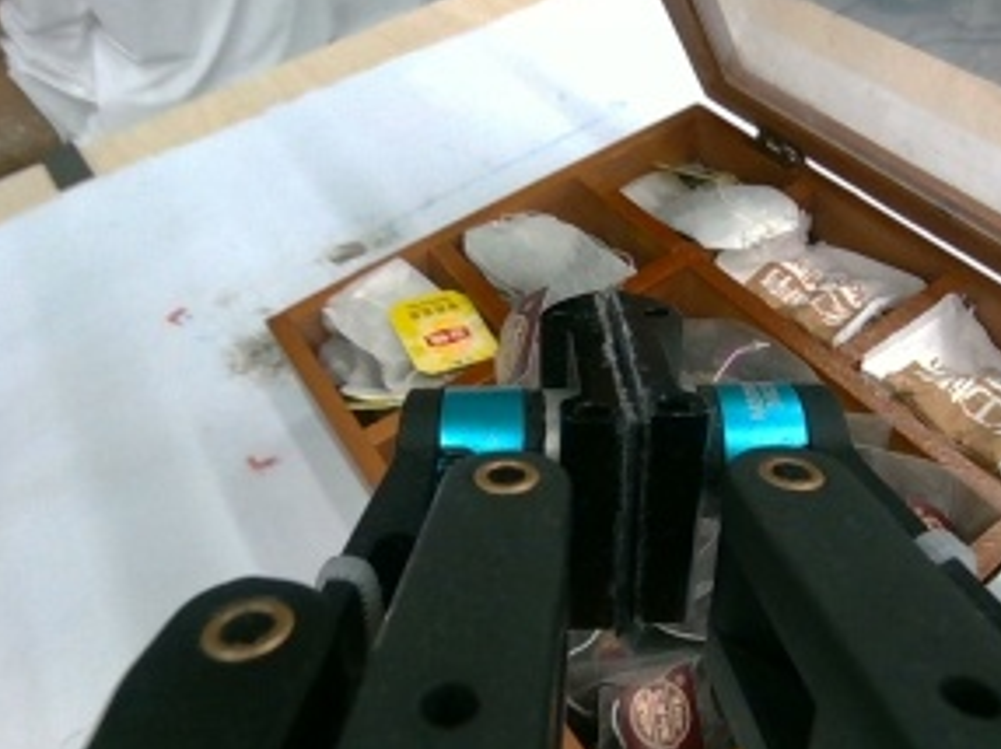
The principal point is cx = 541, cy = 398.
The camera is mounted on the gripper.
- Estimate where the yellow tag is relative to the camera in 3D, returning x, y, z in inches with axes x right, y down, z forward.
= (-1.3, -0.8, 9.7)
